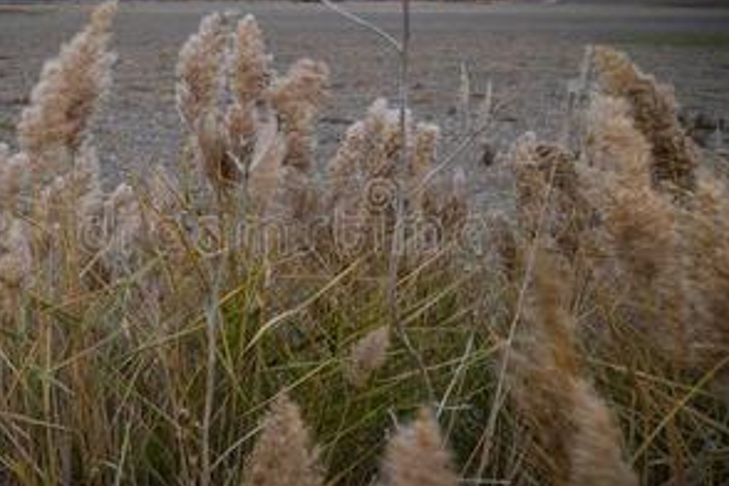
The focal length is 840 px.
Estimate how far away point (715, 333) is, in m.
0.870
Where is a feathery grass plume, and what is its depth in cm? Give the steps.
Location: (633, 229)
Edges: (601, 95), (678, 365)
Size in the image = sqrt((678 - 601)^2 + (365 - 95)^2) = 281 px
Actual size ≈ 30.5 cm
Depth = focal length * actual size / size in the image = 840 * 30.5 / 281 = 91.2 cm
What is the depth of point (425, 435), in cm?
71.2
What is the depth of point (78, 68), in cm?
128.8
